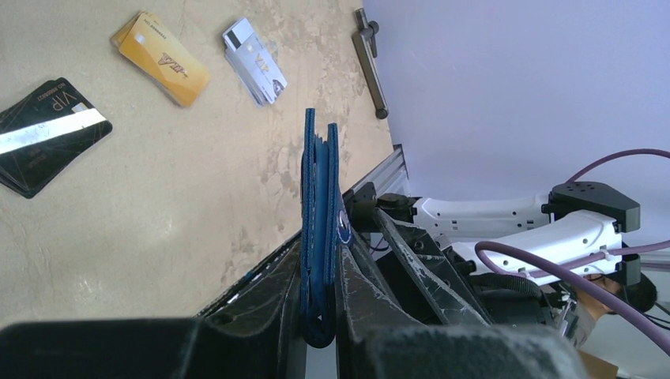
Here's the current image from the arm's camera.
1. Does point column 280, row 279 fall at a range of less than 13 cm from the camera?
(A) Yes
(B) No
(A)
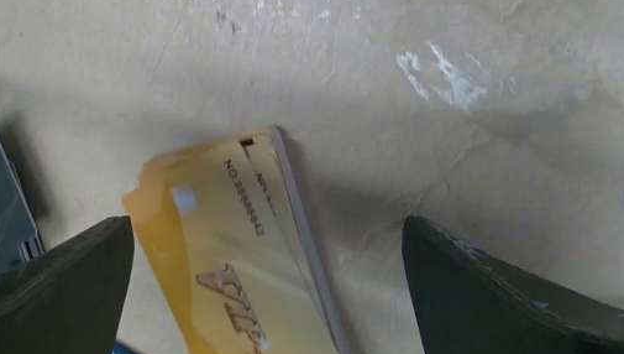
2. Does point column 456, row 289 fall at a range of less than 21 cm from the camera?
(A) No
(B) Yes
(B)
